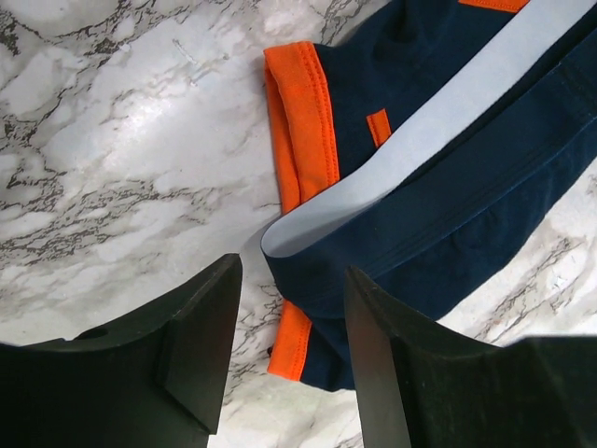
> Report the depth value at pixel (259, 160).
169 mm
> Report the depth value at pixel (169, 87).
149 mm
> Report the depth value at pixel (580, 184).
220 mm
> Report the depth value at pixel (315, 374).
205 mm
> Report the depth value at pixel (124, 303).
180 mm
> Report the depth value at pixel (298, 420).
239 mm
